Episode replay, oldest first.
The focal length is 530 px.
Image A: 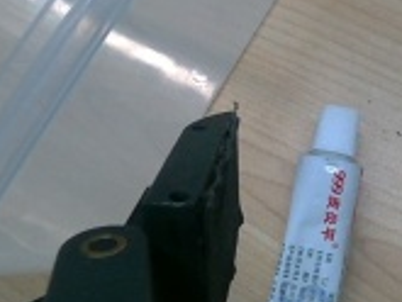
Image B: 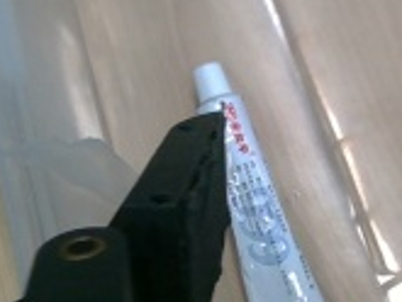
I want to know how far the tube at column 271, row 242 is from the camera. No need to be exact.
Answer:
About 0.22m.
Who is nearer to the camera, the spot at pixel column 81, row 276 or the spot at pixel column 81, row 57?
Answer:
The spot at pixel column 81, row 276.
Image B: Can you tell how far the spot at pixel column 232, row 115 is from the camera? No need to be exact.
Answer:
About 0.23m.
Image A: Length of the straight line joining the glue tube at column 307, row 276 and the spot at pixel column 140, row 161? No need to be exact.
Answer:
About 0.07m.
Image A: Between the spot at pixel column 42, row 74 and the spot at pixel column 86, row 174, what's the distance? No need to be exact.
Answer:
About 0.10m.
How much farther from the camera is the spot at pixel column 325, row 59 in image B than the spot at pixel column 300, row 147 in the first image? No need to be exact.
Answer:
0.05m.
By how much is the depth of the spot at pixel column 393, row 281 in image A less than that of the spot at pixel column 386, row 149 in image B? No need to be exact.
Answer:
0.06m.
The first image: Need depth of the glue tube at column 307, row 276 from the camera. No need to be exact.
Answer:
About 0.16m.
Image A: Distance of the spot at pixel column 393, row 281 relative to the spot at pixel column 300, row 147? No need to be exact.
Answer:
About 0.06m.
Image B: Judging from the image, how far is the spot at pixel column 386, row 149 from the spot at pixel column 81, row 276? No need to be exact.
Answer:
About 0.19m.
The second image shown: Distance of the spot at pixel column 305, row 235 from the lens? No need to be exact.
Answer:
About 0.22m.
